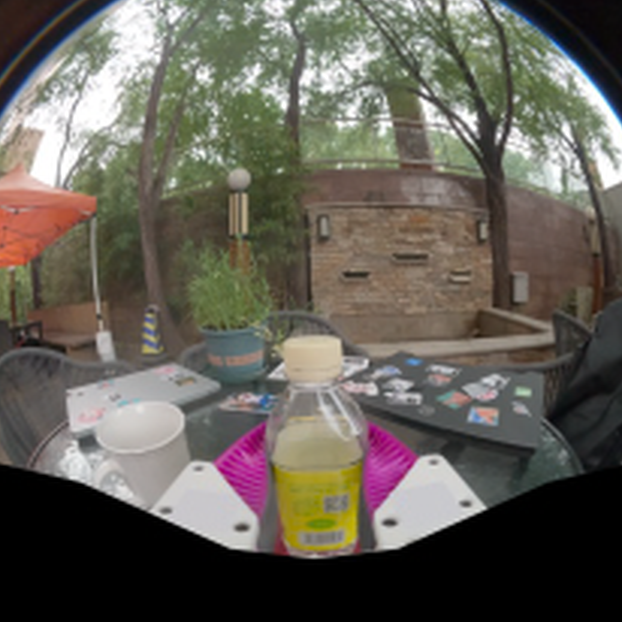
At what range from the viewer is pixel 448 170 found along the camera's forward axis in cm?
286.2

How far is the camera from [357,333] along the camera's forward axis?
3.240m

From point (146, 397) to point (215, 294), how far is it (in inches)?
9.79

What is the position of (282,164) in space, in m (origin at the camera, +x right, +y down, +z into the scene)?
(-0.336, -1.693, 2.703)

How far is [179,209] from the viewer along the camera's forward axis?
2896mm

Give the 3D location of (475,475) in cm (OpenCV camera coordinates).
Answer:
(17.4, 17.3, 19.5)

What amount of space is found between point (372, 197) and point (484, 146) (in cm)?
188.1

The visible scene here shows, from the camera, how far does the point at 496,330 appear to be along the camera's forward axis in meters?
2.641

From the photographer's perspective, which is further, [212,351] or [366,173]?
[366,173]

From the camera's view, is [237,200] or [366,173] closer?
[237,200]

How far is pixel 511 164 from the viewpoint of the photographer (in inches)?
104.01

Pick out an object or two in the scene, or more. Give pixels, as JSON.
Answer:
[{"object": "wide pale cap", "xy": [312, 360]}]

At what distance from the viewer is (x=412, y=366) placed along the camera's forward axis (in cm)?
49.8

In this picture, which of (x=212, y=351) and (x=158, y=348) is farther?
(x=158, y=348)

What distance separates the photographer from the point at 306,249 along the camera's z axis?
3.074 metres

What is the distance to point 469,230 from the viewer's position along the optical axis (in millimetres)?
2952

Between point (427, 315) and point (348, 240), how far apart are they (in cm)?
138.2

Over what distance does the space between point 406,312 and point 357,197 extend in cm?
155.2
